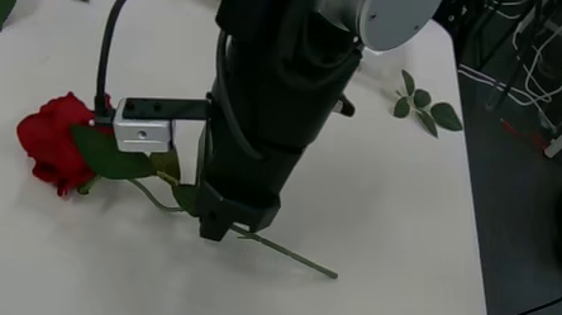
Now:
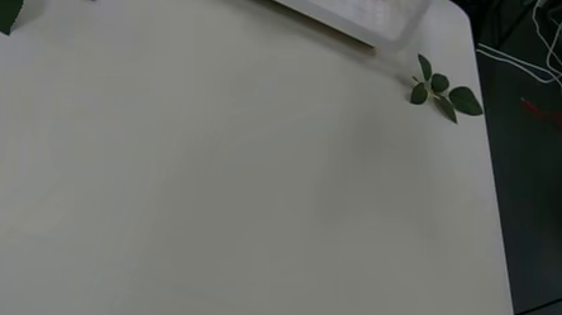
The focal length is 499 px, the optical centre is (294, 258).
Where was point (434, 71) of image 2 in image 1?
[417, 86]
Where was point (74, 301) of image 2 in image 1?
[58, 294]
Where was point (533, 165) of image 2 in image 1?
[510, 184]
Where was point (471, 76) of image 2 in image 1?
[452, 93]
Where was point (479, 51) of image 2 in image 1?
[460, 71]
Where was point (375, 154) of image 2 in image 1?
[358, 164]
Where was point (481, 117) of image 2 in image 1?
[461, 132]
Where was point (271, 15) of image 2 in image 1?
hidden
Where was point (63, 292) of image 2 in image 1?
[48, 285]
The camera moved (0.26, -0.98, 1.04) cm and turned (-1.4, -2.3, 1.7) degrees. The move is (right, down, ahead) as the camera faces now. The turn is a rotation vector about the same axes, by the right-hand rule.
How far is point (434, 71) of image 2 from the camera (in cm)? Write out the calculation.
In image 1: (417, 86)
Lens distortion: small
With the camera's turn undone = (417, 86) rotated by (1.4, 2.3, -1.7) degrees = (434, 66)
Shift in y = 66 - 71 = -5 px, too small to triangulate
Depth by eye ≈ 81.1 cm
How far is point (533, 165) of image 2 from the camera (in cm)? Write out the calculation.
In image 1: (510, 184)
Lens distortion: small
With the camera's turn undone = (510, 184) rotated by (1.4, 2.3, -1.7) degrees = (533, 163)
Shift in y = 163 - 165 = -2 px, too small to triangulate
Depth by eye ≈ 230.9 cm
